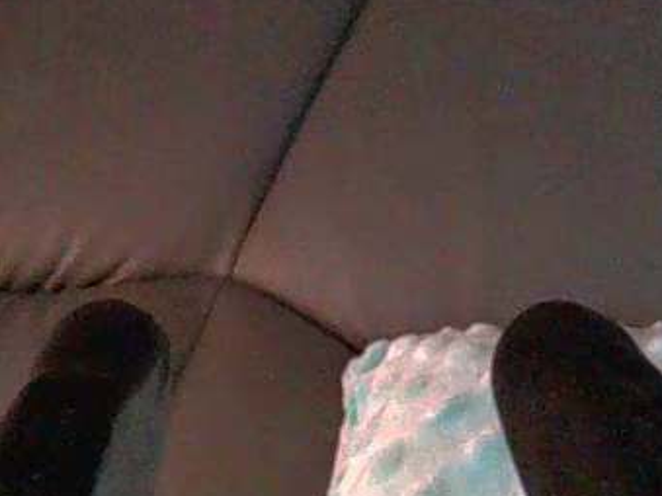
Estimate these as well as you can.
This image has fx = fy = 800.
In camera coordinates, the point at (245, 467) has a depth of 28 centimetres.
Of the point at (623, 307) and the point at (309, 41), the one farther from the camera is the point at (309, 41).
Relative to the camera, the point at (344, 340) sits at a depth of 31 centimetres.
distance from the point at (487, 122) to the point at (309, 41) is roughly 11 centimetres
